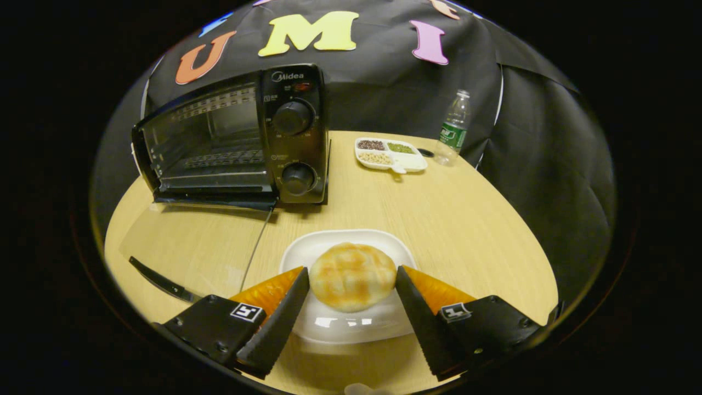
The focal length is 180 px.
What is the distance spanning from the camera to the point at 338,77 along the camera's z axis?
0.450m

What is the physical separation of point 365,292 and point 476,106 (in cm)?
91.8

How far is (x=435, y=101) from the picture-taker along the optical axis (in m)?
0.539

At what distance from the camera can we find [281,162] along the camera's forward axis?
0.188 metres

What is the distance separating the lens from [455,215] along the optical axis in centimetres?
28.3

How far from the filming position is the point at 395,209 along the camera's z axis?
28.6 centimetres

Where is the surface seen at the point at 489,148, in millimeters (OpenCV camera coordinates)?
(753, -325, 699)

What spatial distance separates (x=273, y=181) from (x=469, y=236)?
31.9 cm

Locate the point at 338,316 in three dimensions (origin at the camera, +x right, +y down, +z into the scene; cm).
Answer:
(-1.4, 13.2, 14.1)

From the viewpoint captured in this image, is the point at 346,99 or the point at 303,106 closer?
the point at 303,106

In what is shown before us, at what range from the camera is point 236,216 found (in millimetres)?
236

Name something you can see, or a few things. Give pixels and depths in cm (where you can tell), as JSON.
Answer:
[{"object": "electric oven", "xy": [230, 136]}, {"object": "bun", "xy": [352, 276], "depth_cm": 12.7}, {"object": "wooden table", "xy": [439, 219], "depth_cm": 27.4}, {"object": "white plate", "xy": [340, 323], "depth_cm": 13.5}]

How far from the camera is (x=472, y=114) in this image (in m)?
0.578

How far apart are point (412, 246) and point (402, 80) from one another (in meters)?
0.628

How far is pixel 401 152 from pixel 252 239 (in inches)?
16.02

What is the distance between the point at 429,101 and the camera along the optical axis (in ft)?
1.774

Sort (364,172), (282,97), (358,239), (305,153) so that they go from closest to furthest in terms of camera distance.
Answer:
(282,97) → (305,153) → (358,239) → (364,172)
